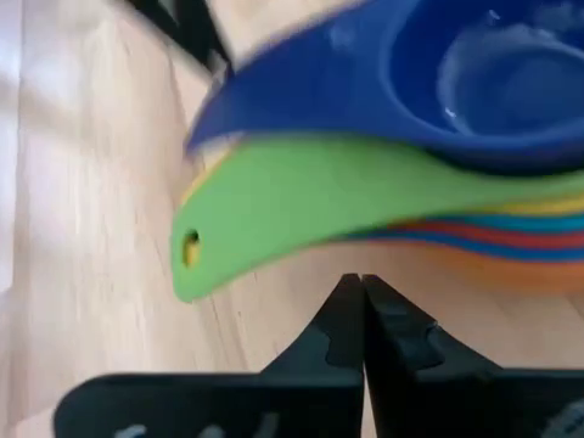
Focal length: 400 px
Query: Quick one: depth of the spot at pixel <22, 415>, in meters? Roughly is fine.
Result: The spot at pixel <22, 415> sits about 0.21 meters away.
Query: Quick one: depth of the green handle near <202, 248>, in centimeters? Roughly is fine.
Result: Roughly 10 centimeters from the viewpoint.
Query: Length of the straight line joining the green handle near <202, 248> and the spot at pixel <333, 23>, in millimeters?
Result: Estimated: 60 millimeters.
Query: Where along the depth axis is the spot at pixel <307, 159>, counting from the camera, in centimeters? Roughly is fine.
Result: The spot at pixel <307, 159> sits about 8 centimeters away.
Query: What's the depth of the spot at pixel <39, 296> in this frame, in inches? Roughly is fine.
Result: Roughly 9 inches.
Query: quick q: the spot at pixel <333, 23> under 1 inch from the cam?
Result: No
